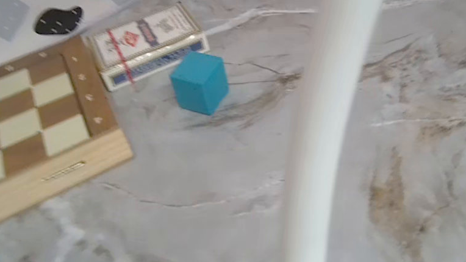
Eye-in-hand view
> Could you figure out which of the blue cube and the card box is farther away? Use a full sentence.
Of the blue cube and the card box, the camera is farther from the card box.
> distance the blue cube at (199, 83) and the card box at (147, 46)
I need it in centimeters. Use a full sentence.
As the crow flies, the blue cube to the card box is 7.8cm.
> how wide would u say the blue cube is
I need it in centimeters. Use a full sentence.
From the image, the width of the blue cube is estimated at 4.3cm.
